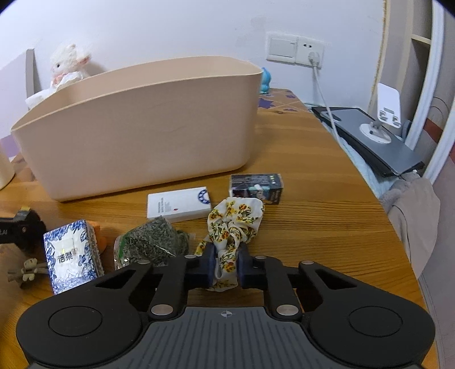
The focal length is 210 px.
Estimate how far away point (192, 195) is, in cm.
19.5
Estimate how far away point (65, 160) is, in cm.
16.0
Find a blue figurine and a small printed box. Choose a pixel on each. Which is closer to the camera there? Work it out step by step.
Blue figurine: pixel (267, 81), depth ≈ 45.6 cm
Small printed box: pixel (266, 187), depth ≈ 19.0 cm
Depths: 19.0 < 45.6
Closer: small printed box
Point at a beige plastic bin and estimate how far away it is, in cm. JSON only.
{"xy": [173, 119], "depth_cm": 16.6}
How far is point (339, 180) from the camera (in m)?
0.237
